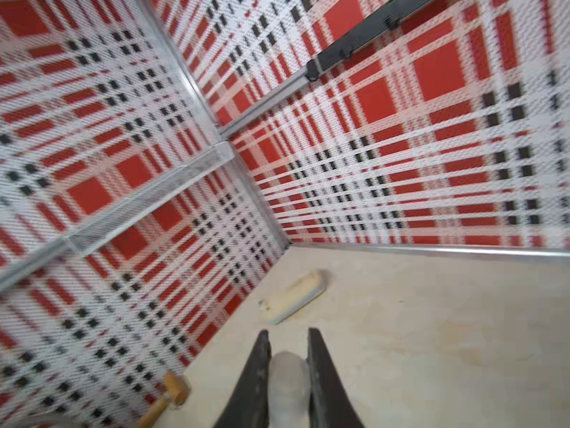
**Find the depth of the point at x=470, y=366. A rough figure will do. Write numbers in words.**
thirty-four centimetres

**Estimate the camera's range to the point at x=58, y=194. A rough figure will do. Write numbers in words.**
fifty-seven centimetres

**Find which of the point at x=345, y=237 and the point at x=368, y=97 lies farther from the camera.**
the point at x=345, y=237

